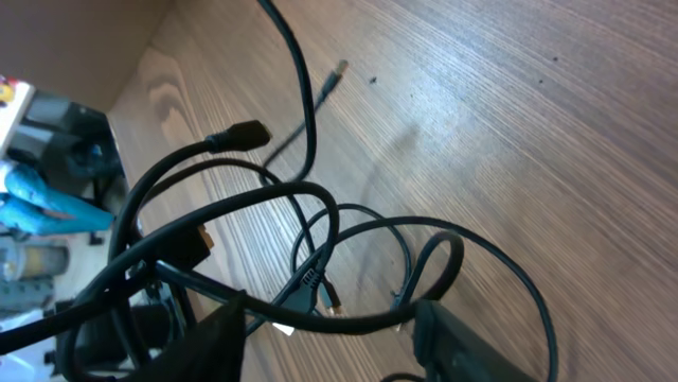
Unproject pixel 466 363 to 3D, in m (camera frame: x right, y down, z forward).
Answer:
(0.024, 0.032, 0.063)

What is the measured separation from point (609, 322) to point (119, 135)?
84.5 centimetres

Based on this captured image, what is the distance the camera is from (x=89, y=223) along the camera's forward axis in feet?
6.613

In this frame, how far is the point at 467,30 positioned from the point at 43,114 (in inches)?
96.04

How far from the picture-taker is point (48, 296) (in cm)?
270.1

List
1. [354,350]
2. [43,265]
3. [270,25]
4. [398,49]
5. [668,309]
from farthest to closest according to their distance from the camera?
[43,265] → [270,25] → [398,49] → [354,350] → [668,309]

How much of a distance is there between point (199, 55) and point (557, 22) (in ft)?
1.746

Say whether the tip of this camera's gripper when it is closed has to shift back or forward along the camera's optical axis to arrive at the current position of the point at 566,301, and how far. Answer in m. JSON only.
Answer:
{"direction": "forward", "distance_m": 0.164}

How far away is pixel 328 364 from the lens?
36.4cm

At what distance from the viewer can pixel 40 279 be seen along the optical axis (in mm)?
2661

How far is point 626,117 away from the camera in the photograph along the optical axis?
25.5 cm

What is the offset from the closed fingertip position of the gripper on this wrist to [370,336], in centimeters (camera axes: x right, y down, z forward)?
(3.5, 11.1, 24.7)

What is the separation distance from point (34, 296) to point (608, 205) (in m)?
3.565

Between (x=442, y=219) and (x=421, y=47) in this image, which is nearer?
(x=442, y=219)

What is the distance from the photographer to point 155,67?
2.231ft

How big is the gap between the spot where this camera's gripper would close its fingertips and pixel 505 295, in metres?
0.240

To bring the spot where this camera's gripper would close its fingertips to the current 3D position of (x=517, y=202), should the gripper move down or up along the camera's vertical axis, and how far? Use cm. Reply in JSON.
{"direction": "up", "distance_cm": 2.5}

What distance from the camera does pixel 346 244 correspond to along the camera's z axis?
37.4 cm

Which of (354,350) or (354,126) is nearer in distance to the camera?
(354,350)

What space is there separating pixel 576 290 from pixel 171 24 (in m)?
0.765

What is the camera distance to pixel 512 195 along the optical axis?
29.1 cm

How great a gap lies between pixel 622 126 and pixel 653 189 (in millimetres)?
50

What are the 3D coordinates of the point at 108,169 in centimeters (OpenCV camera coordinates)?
(-126.8, -11.7, 190.6)

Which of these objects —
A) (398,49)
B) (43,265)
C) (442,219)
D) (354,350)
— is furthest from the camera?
(43,265)

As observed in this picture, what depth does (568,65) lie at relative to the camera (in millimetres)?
282

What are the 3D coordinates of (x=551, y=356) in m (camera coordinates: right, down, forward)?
(0.163, 0.125, 0.257)

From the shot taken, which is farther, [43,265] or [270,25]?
[43,265]
